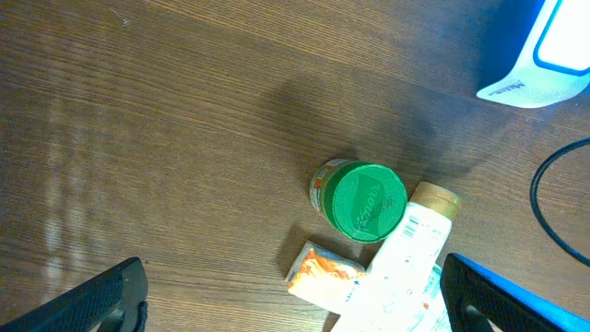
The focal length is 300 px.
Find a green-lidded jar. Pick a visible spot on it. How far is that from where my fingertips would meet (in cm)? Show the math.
Where the fingertips would meet: pixel (292, 272), depth ≈ 9.5 cm
Green-lidded jar: pixel (357, 189), depth ≈ 24.2 cm
Ahead = object depth - fingertip depth = 24.2 - 9.5 = 14.7 cm
Right of the fingertips ≈ 5.0 cm
Down from the fingertips ≈ -1.5 cm
Distance = sqrt(ahead^2 + right^2 + down^2) = sqrt(14.7^2 + 5.0^2 + (-1.5)^2) = 15.6 cm
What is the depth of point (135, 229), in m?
0.293
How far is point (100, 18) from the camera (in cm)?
27.7
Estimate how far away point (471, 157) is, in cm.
35.7
